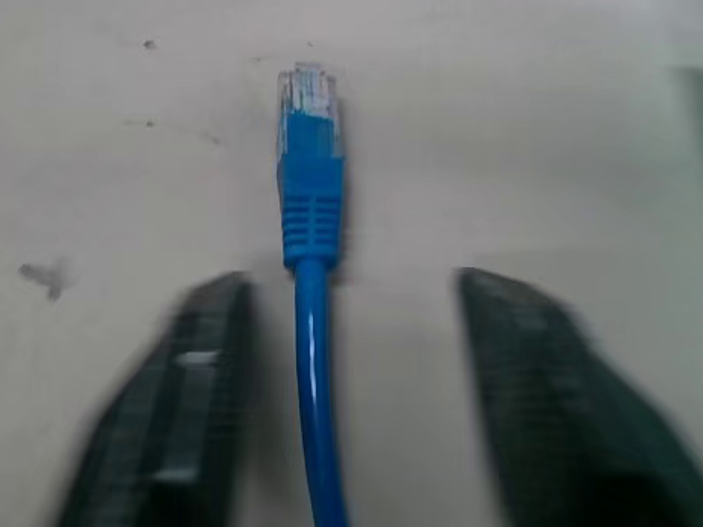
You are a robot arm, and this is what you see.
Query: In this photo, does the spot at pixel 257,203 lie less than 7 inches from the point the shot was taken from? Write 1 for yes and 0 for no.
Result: 1
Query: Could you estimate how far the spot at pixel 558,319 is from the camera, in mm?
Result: 81 millimeters.
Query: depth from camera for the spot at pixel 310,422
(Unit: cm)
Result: 9.2 centimeters.
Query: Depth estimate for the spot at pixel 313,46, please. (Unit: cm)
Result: 13.3 centimeters.
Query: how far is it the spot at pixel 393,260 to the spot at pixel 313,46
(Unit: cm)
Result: 5.5 centimeters.
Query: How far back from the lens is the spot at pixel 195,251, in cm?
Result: 10.9 centimeters.
